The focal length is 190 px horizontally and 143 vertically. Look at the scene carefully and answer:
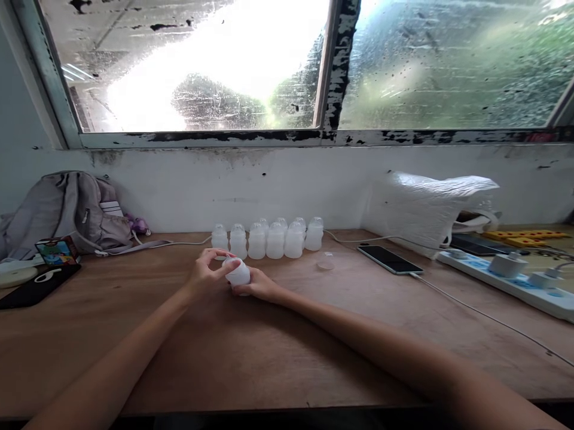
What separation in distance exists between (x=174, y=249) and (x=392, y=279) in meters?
0.602

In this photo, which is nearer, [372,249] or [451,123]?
[372,249]

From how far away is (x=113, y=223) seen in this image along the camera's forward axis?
512mm

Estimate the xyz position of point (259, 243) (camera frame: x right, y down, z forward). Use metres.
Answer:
(-0.078, 0.106, 0.527)

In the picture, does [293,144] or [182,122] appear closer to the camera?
[293,144]

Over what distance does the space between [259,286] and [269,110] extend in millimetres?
7565

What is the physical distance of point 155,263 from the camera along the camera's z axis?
459mm

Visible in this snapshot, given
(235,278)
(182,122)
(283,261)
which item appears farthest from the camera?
(182,122)

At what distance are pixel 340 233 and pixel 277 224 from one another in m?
0.368

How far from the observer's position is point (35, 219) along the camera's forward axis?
0.429m

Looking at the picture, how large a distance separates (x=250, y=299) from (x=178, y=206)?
1.738 feet

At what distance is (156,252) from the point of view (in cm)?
52.4

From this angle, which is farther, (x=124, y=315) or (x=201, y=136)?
(x=201, y=136)

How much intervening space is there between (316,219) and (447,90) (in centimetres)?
77.7

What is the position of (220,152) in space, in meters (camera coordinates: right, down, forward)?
(-0.227, -0.282, 0.615)

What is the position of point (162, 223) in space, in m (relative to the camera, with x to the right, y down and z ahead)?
(-0.509, 0.048, 0.682)

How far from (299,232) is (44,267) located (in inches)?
28.20

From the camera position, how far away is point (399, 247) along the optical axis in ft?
2.395

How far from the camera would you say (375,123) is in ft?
2.723

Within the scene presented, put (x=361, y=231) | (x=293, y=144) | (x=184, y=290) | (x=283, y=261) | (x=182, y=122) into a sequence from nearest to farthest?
1. (x=184, y=290)
2. (x=283, y=261)
3. (x=293, y=144)
4. (x=361, y=231)
5. (x=182, y=122)

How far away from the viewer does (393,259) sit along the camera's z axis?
0.736 m

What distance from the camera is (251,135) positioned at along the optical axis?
65.9cm

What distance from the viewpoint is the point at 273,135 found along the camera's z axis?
681 millimetres
